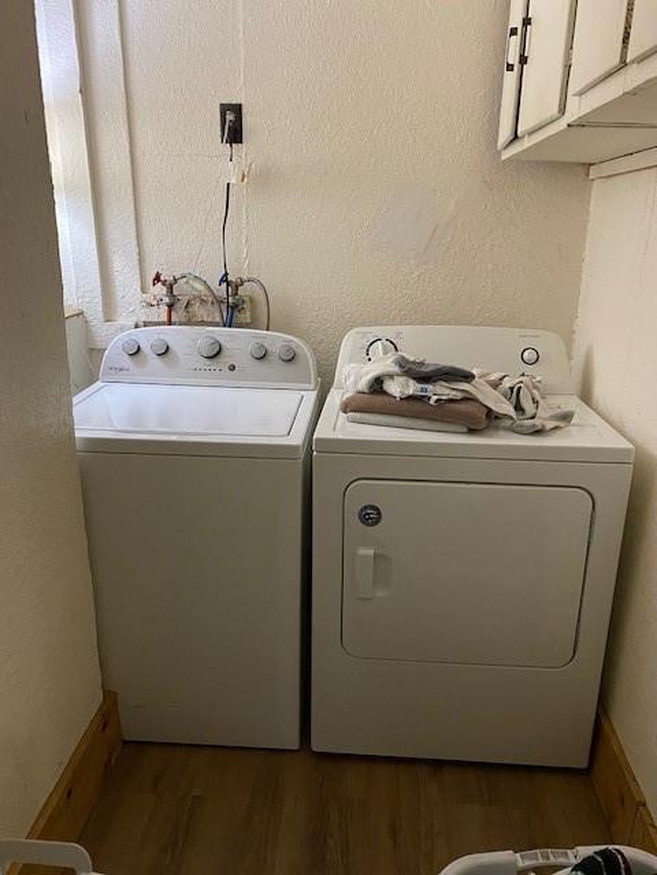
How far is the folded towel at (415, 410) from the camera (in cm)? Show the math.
Edges: (341, 404), (490, 418)
True size ~ 33.2 cm
Size in the image = sqrt((490 - 341)**2 + (418 - 404)**2) = 150 px
Focal length ~ 700 px
Distance = focal length * true size / size in the image = 700 * 33.2 / 150 = 154.9 cm
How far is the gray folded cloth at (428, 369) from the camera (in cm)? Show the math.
Edges: (392, 360), (475, 378)
True size ~ 19.3 cm
Size in the image = sqrt((475 - 392)**2 + (378 - 360)**2) = 85 px
Distance = focal length * true size / size in the image = 700 * 19.3 / 85 = 158.9 cm
